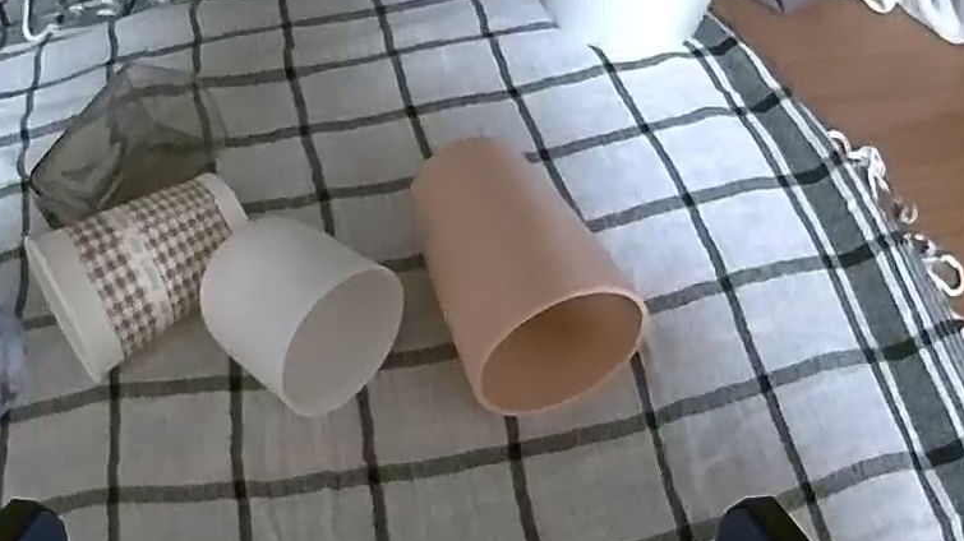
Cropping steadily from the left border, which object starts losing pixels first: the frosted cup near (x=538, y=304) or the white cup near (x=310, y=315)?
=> the white cup
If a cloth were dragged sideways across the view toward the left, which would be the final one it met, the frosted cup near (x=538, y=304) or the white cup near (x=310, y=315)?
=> the white cup
